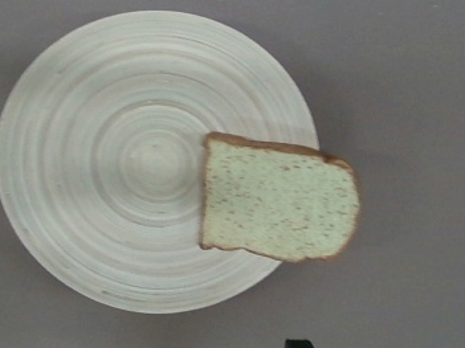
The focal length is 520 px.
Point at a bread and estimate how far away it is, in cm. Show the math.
Position in the image: (282, 201)
Opposite edges: (205, 189), (358, 214)
Size in the image = sqrt((358 - 205)**2 + (214 - 189)**2) = 155 px
Real size ~ 13.7 cm
Depth = focal length * real size / size in the image = 520 * 13.7 / 155 = 46.0 cm
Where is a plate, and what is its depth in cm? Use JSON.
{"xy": [107, 117], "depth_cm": 47.9}
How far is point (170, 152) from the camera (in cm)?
49.5
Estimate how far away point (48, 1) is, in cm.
45.8
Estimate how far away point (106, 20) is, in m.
0.426
